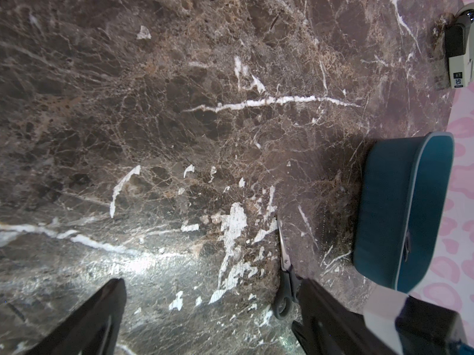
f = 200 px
how much do we shift the wrist sideways to center the fingers on the storage box at (389, 209)
Answer:
25.8 centimetres to the right
how far forward along the tool axis is the storage box at (389, 209) relative to the finger tips
Answer:
about 17.5 centimetres
